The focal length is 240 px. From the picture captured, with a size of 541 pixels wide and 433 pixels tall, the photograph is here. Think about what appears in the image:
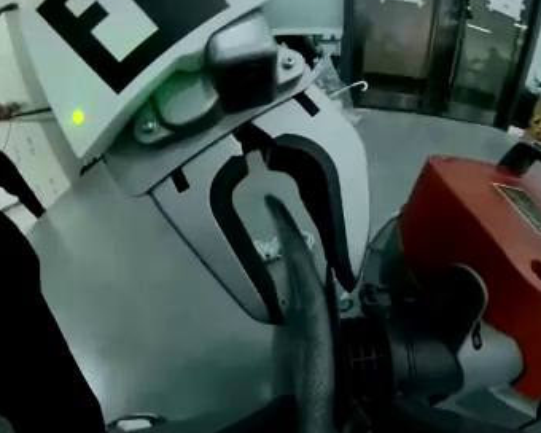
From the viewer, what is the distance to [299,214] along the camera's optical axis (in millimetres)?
917

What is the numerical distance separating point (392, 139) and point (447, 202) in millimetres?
1625

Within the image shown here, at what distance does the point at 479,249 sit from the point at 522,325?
4.7cm

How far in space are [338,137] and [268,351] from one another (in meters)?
0.525

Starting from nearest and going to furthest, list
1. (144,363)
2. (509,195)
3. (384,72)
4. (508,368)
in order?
(508,368) < (509,195) < (144,363) < (384,72)

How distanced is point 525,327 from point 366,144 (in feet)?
5.037

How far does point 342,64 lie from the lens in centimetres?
202.6

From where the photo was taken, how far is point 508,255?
79 mm

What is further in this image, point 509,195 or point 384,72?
point 384,72

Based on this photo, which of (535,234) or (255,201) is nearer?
(535,234)

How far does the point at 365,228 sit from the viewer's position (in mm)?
127

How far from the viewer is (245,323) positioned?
0.584 meters

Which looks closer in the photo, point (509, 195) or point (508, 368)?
point (508, 368)

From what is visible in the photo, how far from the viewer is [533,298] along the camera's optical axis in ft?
0.213

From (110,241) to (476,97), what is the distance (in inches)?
120.11

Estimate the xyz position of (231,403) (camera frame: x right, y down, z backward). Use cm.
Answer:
(-10.6, 39.2, -43.0)

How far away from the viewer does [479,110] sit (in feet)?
6.125

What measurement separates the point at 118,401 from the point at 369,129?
1.956 m

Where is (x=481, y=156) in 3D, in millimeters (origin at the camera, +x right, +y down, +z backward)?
(1379, -503, -1283)

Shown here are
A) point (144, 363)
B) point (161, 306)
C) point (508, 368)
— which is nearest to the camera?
point (508, 368)

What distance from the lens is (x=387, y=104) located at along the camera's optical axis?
2139 mm

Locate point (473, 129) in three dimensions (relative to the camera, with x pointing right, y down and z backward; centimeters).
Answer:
(180.1, -94.3, -178.4)

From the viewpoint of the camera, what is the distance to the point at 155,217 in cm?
107.6
